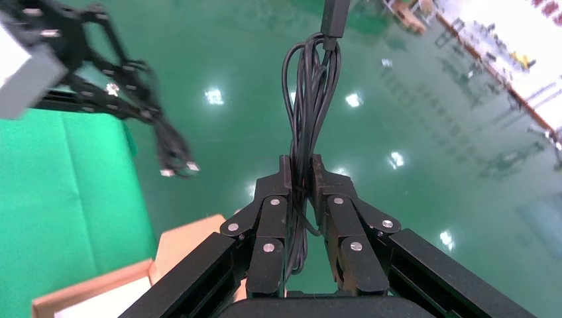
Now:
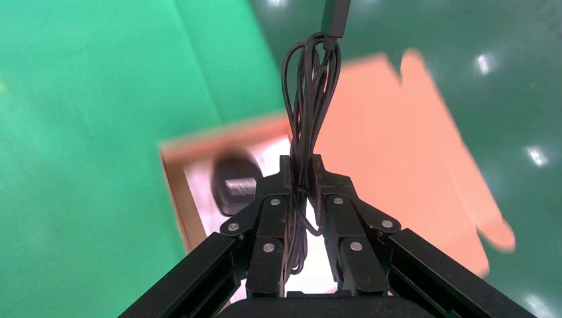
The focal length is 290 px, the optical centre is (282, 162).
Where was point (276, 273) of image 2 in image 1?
on the gripper
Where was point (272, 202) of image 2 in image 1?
on the gripper
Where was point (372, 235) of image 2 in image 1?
on the gripper
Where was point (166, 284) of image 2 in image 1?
on the gripper
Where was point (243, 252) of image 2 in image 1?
on the gripper
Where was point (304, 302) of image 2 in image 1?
on the gripper
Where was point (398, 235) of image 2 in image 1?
on the gripper
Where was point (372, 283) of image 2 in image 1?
on the gripper
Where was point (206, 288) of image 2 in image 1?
on the gripper
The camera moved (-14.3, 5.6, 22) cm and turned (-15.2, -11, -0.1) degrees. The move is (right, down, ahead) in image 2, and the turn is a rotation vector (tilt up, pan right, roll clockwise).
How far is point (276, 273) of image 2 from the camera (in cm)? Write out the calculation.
Match in image 1: it moves with the camera, so can't triangulate
Estimated depth: about 7.9 cm
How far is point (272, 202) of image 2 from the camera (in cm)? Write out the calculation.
Match in image 1: it moves with the camera, so can't triangulate
Estimated depth: about 11.4 cm
